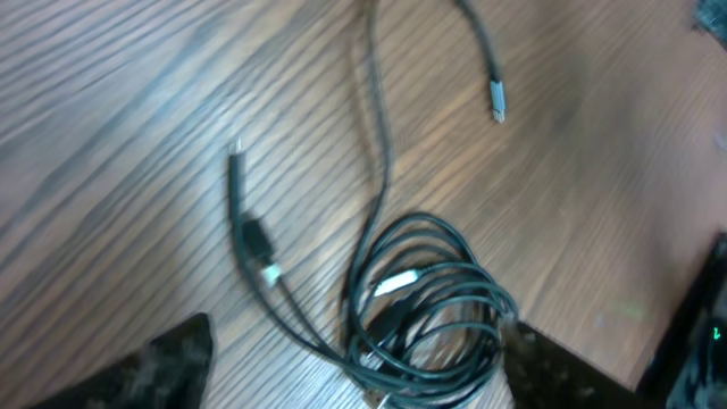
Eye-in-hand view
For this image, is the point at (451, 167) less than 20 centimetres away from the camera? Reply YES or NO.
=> NO.
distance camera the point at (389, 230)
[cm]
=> Around 23.4 centimetres.
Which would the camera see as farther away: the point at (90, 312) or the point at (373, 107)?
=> The point at (373, 107).
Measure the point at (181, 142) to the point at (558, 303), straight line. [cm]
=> Around 31.4 centimetres.
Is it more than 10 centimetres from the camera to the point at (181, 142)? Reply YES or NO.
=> YES.
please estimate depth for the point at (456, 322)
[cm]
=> Around 26.3 centimetres.
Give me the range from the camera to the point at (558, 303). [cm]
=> Around 31.7 centimetres.
